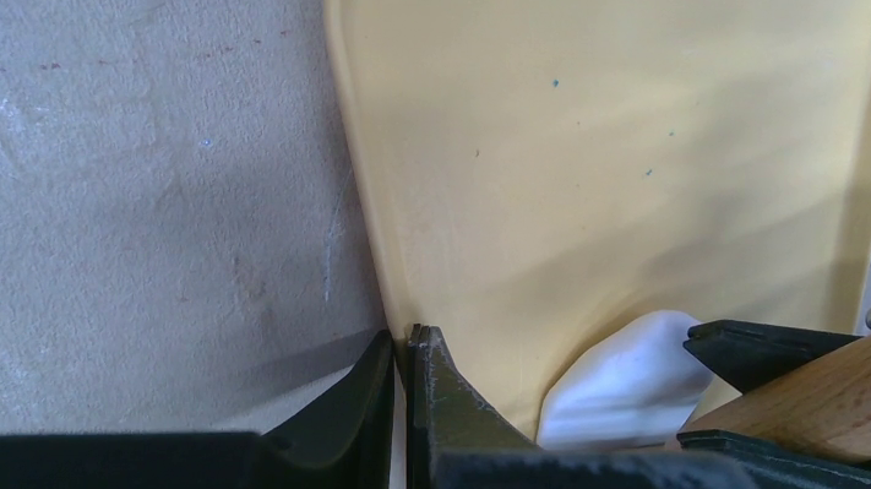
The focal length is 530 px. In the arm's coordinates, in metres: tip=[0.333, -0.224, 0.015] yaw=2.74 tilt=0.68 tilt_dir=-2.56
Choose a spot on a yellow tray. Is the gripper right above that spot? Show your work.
Yellow tray: at (620, 109)
Spot straight below the gripper: (406, 330)
Gap right in the picture ≈ 0.070 m
Gap up in the picture ≈ 0.061 m
Picture right, in the arm's axes = (cos(yaw), sin(yaw)) = (cos(2.74), sin(2.74)) = (-0.920, 0.391)
Picture up, in the arm's axes = (-sin(yaw), cos(yaw)) = (-0.391, -0.920)
Move = gap right × picture right + gap up × picture up = 0.070 × (-0.920, 0.391) + 0.061 × (-0.391, -0.920) = (-0.088, -0.029) m
New position = tip + move = (0.333, -0.224) + (-0.088, -0.029) = (0.245, -0.253) m
Distance to move = √((-0.088)² + (-0.029)²) = 0.093 m
Lined up (within 0.02 m)? 0.093 ≥ 0.02, so no
